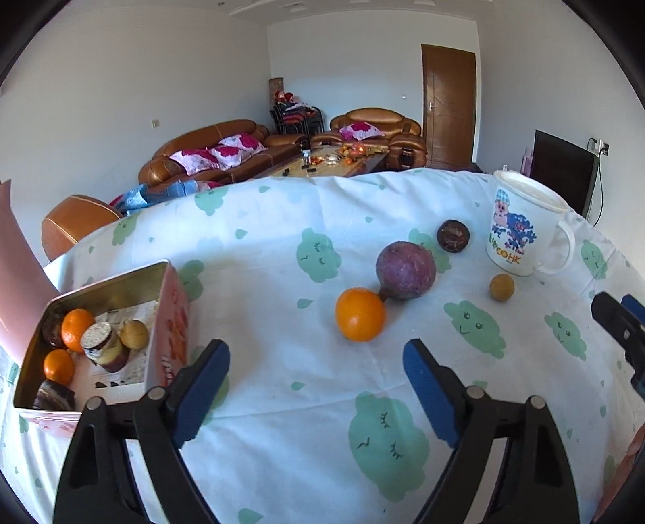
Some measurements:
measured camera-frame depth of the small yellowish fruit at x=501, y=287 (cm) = 18.2
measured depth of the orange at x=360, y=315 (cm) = 16.0
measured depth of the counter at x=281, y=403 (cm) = 14.2
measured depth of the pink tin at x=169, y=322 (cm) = 15.9
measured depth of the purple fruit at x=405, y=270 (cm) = 17.5
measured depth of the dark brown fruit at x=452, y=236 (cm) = 24.4
